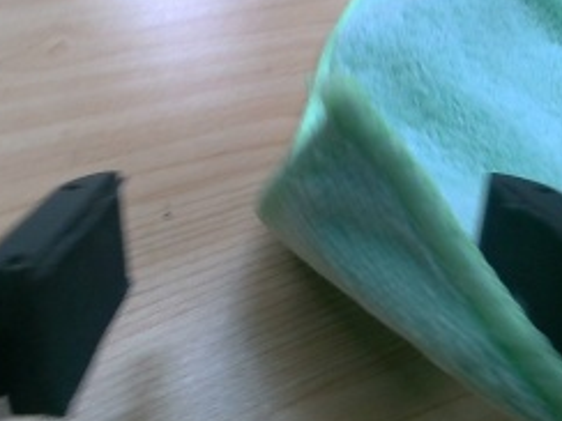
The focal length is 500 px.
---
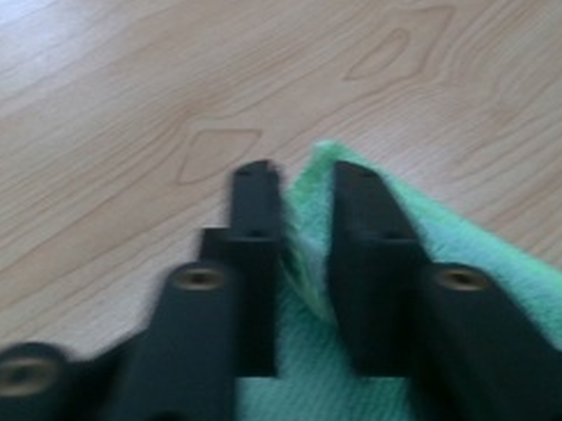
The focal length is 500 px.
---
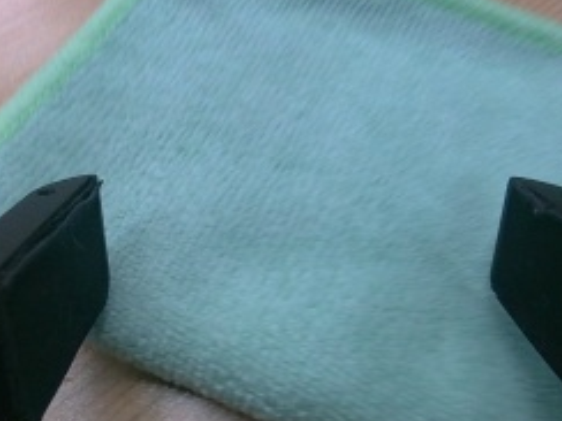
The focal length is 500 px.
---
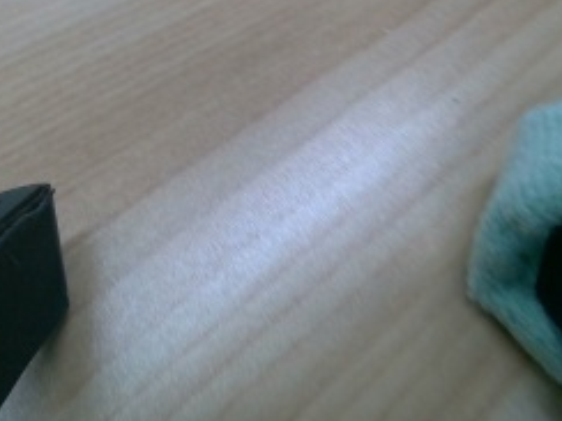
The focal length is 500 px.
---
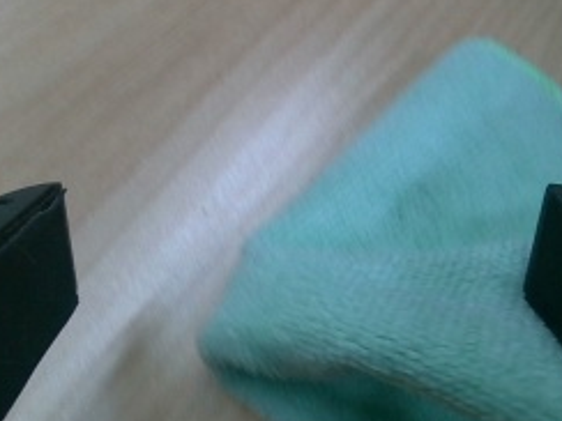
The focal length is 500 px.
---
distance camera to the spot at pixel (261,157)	156 mm
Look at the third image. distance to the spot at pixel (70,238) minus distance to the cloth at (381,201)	-27 mm
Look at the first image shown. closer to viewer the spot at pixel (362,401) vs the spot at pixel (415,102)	The spot at pixel (362,401)
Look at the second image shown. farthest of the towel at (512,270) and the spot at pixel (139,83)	The spot at pixel (139,83)
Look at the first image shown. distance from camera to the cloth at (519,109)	191 mm
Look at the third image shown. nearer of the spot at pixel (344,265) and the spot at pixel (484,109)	The spot at pixel (344,265)
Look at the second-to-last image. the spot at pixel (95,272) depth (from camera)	98 mm
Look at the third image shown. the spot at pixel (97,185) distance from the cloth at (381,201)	58 mm
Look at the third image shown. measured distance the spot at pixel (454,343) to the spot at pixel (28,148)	99 mm
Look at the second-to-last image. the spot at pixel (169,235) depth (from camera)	102 mm
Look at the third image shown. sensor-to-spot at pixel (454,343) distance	95 mm
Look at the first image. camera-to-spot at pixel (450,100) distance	185 mm
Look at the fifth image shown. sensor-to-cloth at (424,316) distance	92 mm
